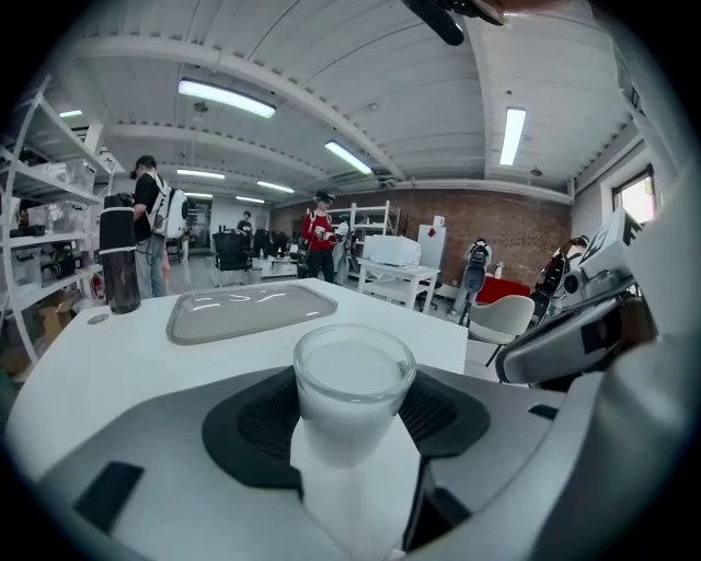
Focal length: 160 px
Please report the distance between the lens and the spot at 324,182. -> 15 ft.
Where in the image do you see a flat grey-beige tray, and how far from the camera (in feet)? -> 257,312, 1 ft
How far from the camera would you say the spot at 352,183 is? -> 13 ft.
